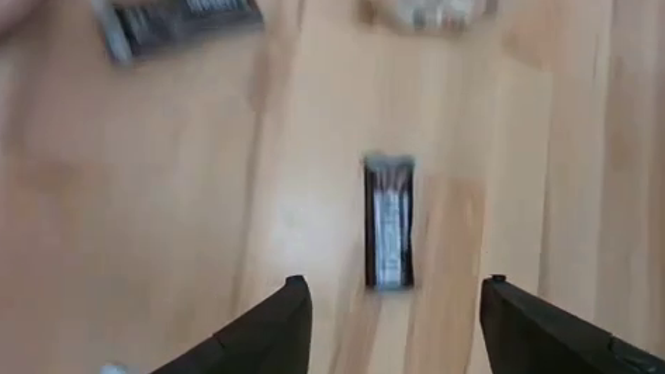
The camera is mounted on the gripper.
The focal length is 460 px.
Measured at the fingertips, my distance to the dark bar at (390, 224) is 0.155 m.
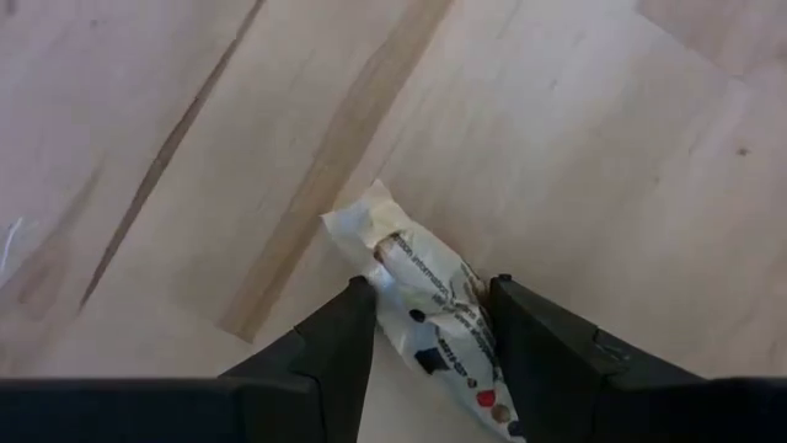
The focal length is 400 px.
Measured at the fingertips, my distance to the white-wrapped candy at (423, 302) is 0.014 m.
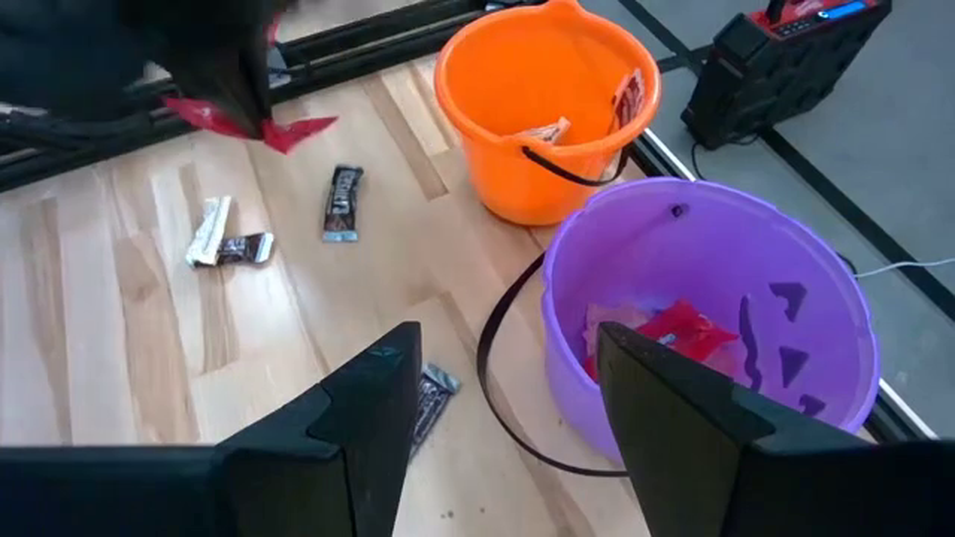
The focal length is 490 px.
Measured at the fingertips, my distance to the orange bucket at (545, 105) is 0.395 m.
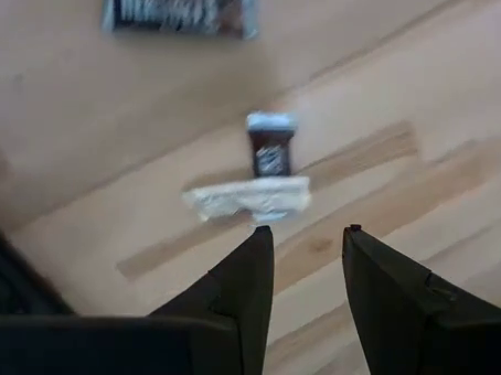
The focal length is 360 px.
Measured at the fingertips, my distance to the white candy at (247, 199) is 0.136 m.
